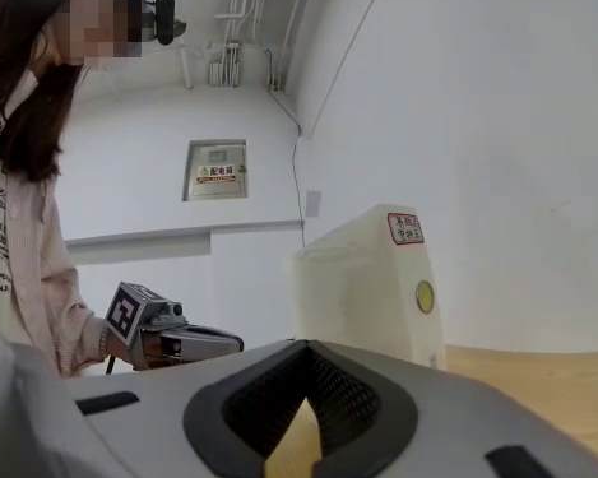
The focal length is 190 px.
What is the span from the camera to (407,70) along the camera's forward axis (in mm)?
455

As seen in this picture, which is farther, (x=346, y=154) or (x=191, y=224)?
(x=191, y=224)

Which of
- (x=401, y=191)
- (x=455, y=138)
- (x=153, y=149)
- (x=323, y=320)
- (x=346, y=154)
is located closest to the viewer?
(x=323, y=320)

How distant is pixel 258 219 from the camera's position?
115.1 cm

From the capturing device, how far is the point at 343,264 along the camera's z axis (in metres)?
0.185

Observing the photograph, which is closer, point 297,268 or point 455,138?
point 297,268

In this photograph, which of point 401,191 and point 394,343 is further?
point 401,191

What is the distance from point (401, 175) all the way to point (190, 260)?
118.4 centimetres

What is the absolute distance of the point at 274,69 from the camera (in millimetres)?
1336

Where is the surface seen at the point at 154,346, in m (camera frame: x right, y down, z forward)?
(-0.175, 0.129, 0.187)

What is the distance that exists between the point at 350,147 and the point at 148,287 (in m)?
1.374

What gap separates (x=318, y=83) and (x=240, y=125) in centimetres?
64.8

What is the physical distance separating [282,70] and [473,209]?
181.3cm

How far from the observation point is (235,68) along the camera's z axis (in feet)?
4.189

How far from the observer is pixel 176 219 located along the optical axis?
1.045m

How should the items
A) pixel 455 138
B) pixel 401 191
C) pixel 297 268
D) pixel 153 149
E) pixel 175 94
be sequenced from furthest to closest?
pixel 175 94
pixel 153 149
pixel 401 191
pixel 455 138
pixel 297 268

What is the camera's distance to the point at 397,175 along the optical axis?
1.956 ft

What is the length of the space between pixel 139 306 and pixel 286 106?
1.767m

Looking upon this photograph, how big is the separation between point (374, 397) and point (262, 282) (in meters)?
1.062

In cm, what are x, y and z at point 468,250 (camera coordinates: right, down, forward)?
(42.2, 3.0, 38.4)

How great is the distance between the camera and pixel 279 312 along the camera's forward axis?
41.58 inches

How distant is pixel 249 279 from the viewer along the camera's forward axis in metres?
1.066

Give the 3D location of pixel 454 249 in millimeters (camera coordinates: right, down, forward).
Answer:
(408, 28, 420)
